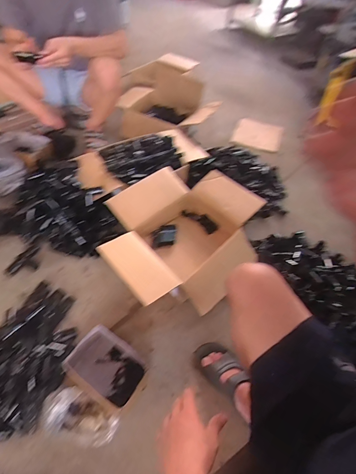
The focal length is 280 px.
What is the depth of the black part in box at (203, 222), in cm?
108.5
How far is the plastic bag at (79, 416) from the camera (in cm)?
69.9
